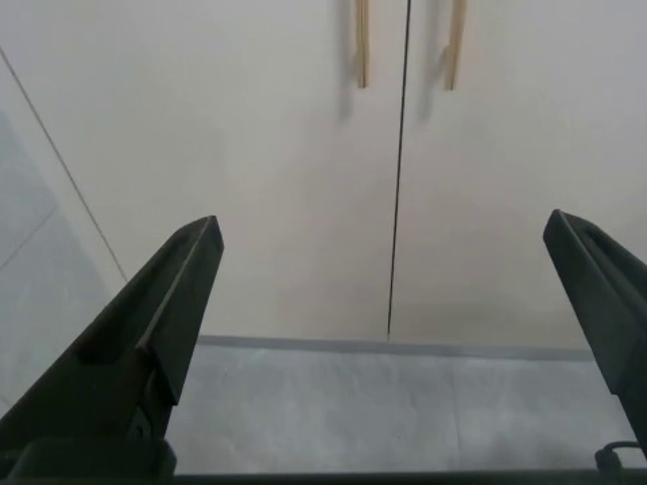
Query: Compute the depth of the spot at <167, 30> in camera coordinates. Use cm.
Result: 38.8 centimetres from the camera.
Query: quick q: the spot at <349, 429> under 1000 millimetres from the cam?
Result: Yes
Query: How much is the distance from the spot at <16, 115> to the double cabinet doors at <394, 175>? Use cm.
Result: Estimated: 38.9 centimetres.
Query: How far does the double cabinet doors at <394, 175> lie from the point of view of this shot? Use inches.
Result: Around 18.1 inches.
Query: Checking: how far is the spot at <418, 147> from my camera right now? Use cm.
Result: Approximately 43.4 centimetres.
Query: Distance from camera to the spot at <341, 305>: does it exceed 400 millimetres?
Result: Yes
